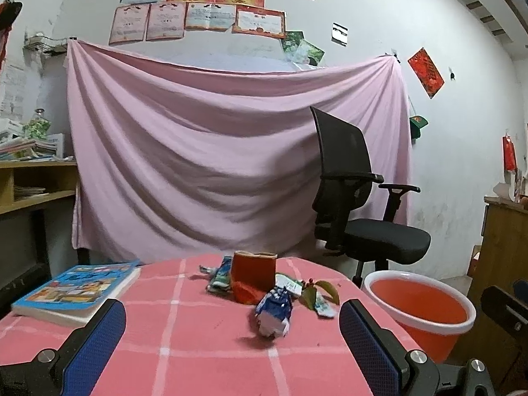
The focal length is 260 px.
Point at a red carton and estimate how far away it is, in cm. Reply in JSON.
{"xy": [254, 275], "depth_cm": 33.6}
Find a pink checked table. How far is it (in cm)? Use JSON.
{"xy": [212, 385], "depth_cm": 19.1}
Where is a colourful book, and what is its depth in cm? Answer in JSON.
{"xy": [80, 291], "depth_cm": 29.7}
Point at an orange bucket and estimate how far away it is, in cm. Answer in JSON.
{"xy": [420, 311], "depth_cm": 48.3}
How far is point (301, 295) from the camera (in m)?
0.36
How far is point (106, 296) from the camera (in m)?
0.31
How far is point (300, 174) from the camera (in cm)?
117.6
